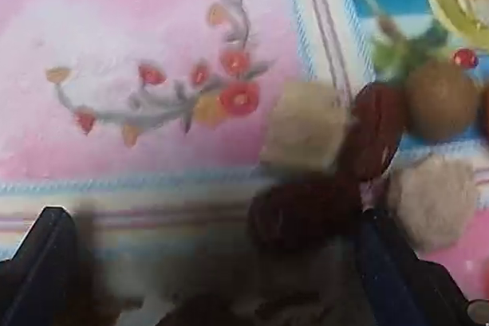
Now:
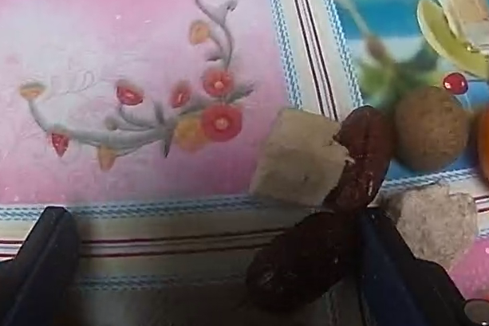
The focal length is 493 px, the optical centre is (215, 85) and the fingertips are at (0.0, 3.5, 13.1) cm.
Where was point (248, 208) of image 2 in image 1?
[267, 179]
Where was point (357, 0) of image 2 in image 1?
out of view
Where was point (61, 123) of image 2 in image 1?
[86, 104]
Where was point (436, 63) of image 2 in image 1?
[447, 39]
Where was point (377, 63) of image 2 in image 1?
[389, 40]
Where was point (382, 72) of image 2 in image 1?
[393, 49]
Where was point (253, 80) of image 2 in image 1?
[269, 58]
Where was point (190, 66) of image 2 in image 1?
[208, 47]
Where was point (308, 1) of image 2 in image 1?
out of view
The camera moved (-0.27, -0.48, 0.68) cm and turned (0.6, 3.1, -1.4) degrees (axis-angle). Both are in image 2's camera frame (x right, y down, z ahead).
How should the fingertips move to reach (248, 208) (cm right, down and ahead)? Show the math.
In image 1: (267, 179)
Lens distortion: small
Corrected for the turn = (267, 179) rotated by (-0.6, -3.1, 1.4) degrees = (238, 185)
Parallax in y = 185 − 208 = -23 px
Pixels from centre = 185 − 85 = 100 px
Depth = (focal length × move down − pixels from centre × move ahead) / parallax = (493 × (-0.48) − 100 × 0.68) / (-23) = (-236.64 − 68) / (-23) = -304.64 / (-23) = 13.2 cm
Right of the camera = (x − centre x) × depth / focal length = (248 − 215) × 13.2 / 493 = 0.9 cm
Down from the camera = (y − centre y) × depth / focal length = (208 − 85) × 13.2 / 493 = 3.3 cm
Offset = (right, down, depth) − fingertips = (0.9, 3.3, 13.2) − (0.0, 3.5, 13.1) = (0.9, -0.2, 0.1) cm
Is that point where the fingertips would close? yes
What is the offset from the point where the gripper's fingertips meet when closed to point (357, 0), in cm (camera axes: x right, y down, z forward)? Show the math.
In image 1: out of view, so can't triangulate
Estimated depth ≈ 16.7 cm
Right of the camera ≈ 5.0 cm
Down from the camera ≈ -3.0 cm
Offset = (right, down, depth) − fingertips = (5.0, -3.0, 16.7) − (0.0, 3.5, 13.1) = (5.0, -6.5, 3.6) cm
Is that point where the fingertips would close? no
